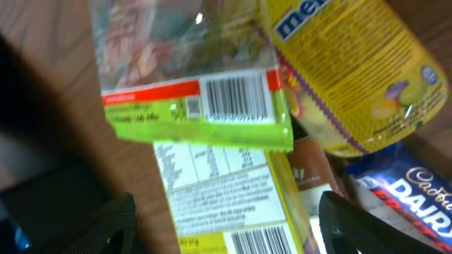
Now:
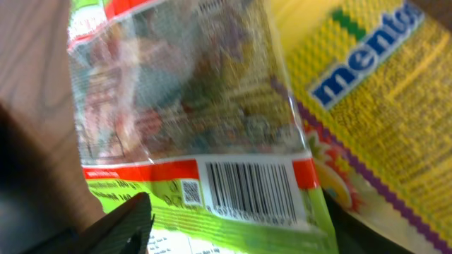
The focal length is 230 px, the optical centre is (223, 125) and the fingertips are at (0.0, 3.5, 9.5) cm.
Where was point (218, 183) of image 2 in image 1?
[214, 96]
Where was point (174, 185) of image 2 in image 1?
[180, 102]
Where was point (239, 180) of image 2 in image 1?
[230, 92]
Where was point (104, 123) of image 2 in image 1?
[123, 53]
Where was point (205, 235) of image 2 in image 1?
[202, 138]
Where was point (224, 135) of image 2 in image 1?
[220, 58]
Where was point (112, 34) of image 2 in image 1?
out of view
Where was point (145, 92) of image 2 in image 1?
[161, 26]
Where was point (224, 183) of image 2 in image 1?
[219, 95]
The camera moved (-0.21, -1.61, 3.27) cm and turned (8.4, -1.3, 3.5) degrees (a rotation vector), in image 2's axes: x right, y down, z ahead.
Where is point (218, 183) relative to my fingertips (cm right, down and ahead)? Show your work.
In image 1: (214, 96)
Lens distortion: small
Corrected for the turn = (214, 96) rotated by (-8.4, 1.3, -3.5) degrees = (219, 130)
Disparity in y = 130 - 183 = -53 px
Pixels from centre = 130 - 125 = 5 px
Depth = (focal length * move down - pixels from centre * move ahead) / disparity = (230 * (-1.61) - 5 * 3.27) / (-53) = (-370.3 - 16.35) / (-53) = -386.65 / (-53) = 7.3 cm
Right of the camera = (x - centre x) * depth / focal length = (218 - 223) * 7.3 / 230 = -0.2 cm
Down from the camera = (y - centre y) * depth / focal length = (183 - 125) * 7.3 / 230 = 1.8 cm
Offset = (right, down, depth) - fingertips = (-0.2, 1.8, 7.3) - (0.0, 3.5, 9.5) = (-0.2, -1.7, -2.2) cm
Is that point where the fingertips would close? no
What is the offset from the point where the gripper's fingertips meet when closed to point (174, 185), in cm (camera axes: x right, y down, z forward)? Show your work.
In image 1: (180, 102)
Lens distortion: small
Corrected for the turn = (180, 102) rotated by (-8.4, 1.3, -3.5) degrees = (185, 138)
Disparity in y = 138 - 185 = -47 px
Pixels from centre = 138 - 125 = 13 px
Depth = (focal length * move down - pixels from centre * move ahead) / disparity = (230 * (-1.61) - 13 * 3.27) / (-47) = (-370.3 - 42.51) / (-47) = -412.81 / (-47) = 8.8 cm
Right of the camera = (x - centre x) * depth / focal length = (174 - 223) * 8.8 / 230 = -1.9 cm
Down from the camera = (y - centre y) * depth / focal length = (185 - 125) * 8.8 / 230 = 2.3 cm
Offset = (right, down, depth) - fingertips = (-1.9, 2.3, 8.8) - (0.0, 3.5, 9.5) = (-1.9, -1.2, -0.7) cm
Is that point where the fingertips would close? maybe
